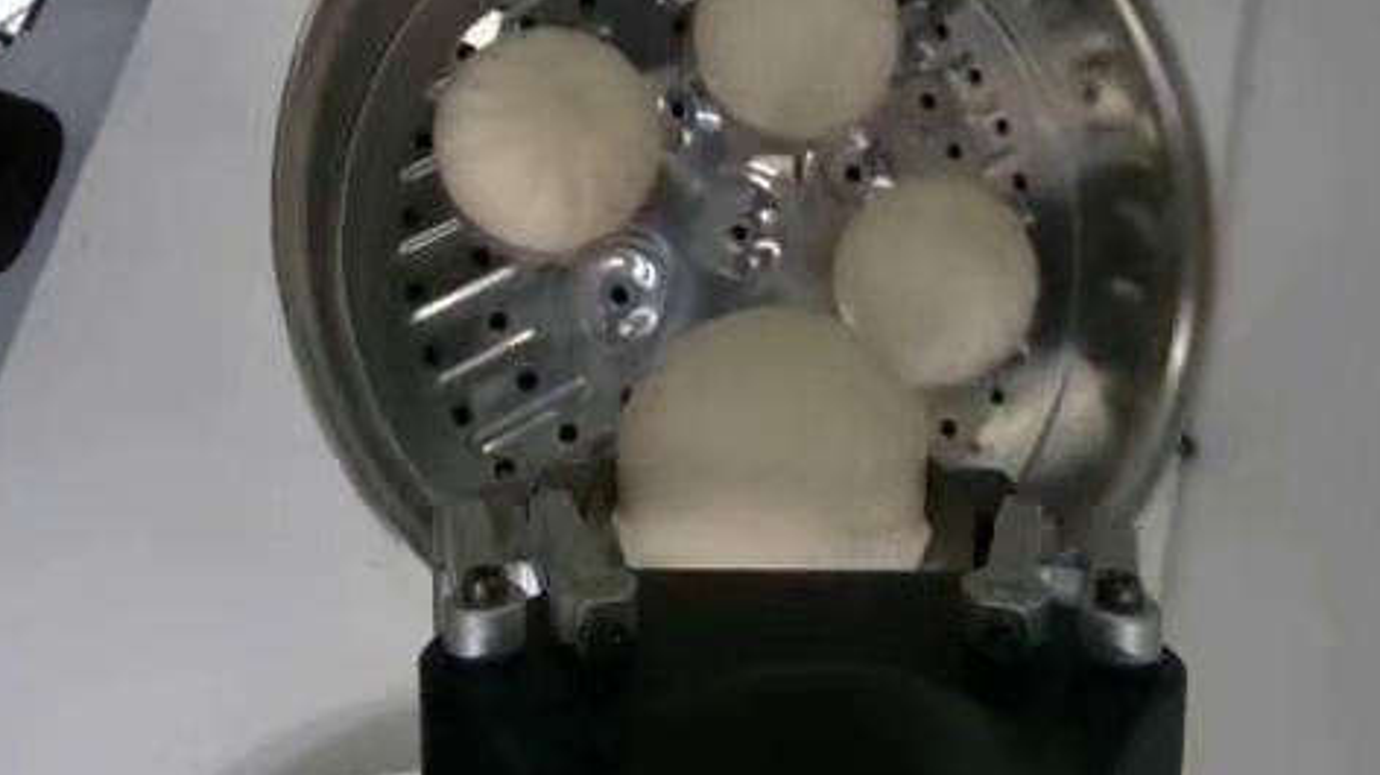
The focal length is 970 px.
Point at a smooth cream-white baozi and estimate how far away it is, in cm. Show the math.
Pixel: (548, 130)
Edge pixels: (448, 190), (647, 91)
Apparent size = √((647 - 448)² + (190 - 91)²) = 222 px
Physical size ≈ 7.4 cm
Depth = focal length · physical size / apparent size = 970 · 7.4 / 222 = 32.3 cm
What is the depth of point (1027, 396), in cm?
34.6
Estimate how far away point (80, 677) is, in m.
0.421
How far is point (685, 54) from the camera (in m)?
0.364
